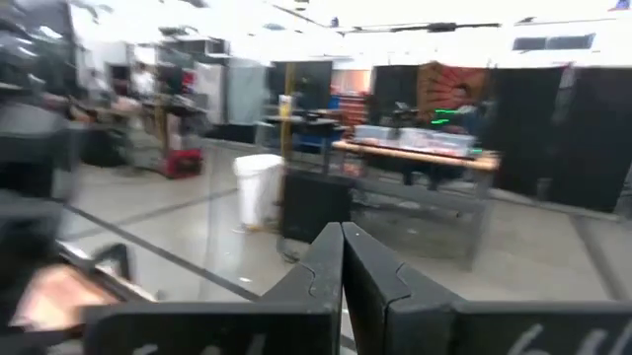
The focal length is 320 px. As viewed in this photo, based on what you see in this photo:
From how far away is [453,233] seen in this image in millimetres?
2949

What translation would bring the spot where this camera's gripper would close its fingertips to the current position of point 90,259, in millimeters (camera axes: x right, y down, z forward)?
(-451, 142, 518)

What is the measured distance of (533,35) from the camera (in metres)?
3.451

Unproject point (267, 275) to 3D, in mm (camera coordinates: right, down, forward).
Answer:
(-295, 621, 2051)

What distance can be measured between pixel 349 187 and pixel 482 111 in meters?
1.948

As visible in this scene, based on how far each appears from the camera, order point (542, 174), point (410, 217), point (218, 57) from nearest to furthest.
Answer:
1. point (410, 217)
2. point (542, 174)
3. point (218, 57)

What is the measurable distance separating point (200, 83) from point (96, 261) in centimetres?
436.6

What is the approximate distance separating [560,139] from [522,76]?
0.824 m

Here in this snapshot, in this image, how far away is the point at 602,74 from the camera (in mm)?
3325

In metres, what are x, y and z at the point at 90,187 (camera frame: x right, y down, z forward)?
(-2.381, 0.094, 3.388)

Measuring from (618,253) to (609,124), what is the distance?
1446 mm

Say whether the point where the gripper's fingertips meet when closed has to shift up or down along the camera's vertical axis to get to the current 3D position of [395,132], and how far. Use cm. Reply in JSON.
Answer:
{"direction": "up", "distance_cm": 37.0}

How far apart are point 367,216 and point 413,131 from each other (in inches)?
41.26

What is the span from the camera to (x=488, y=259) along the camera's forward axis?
253.1 centimetres

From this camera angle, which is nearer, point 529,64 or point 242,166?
point 242,166

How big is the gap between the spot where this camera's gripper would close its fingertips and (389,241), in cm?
268.9

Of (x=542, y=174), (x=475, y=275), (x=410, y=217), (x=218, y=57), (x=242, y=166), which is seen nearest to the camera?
(x=475, y=275)

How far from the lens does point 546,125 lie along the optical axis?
3566 mm

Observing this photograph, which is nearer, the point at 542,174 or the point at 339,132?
the point at 339,132

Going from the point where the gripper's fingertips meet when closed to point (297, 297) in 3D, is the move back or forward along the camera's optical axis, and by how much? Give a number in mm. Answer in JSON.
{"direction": "back", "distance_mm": 51}

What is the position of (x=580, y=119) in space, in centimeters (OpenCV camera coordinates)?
(291.8, -64.8, 345.4)

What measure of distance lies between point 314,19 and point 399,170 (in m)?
2.591

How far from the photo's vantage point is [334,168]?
2807mm

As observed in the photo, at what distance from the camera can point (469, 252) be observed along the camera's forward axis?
2.463 meters

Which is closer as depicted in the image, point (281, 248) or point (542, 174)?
point (281, 248)

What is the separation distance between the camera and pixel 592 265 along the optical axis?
2554 millimetres

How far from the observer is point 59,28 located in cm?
401.7
